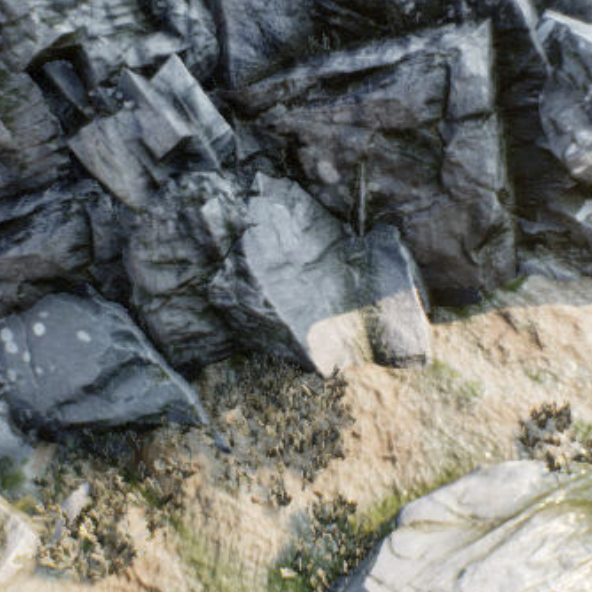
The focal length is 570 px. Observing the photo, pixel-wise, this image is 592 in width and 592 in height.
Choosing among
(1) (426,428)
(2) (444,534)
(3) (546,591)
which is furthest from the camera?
(1) (426,428)

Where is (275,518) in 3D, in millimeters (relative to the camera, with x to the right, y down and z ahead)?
(-254, 2870, 8140)

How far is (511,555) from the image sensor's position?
7192mm

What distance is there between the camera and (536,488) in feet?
26.0

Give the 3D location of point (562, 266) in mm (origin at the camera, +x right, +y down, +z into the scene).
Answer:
(5144, -612, 10794)

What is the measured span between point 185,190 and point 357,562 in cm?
545

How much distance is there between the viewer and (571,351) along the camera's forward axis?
9.51 metres

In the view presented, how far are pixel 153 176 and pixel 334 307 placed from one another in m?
3.51

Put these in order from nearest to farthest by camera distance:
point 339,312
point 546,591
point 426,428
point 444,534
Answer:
point 546,591 < point 444,534 < point 426,428 < point 339,312

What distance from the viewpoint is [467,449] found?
8481mm

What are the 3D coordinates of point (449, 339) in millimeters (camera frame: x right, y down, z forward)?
(2606, 670, 9758)

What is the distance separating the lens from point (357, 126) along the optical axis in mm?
8765

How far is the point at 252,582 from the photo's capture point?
7.68m

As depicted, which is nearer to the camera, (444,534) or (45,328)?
(444,534)

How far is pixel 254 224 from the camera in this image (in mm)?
8955

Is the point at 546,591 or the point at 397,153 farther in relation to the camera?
the point at 397,153

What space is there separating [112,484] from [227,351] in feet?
7.98

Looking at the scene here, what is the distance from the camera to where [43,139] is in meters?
8.06

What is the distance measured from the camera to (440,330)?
9881 mm

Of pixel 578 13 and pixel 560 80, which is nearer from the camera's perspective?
pixel 560 80

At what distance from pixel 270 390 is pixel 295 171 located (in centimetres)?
355

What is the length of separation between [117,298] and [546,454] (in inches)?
267

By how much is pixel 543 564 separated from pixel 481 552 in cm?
69
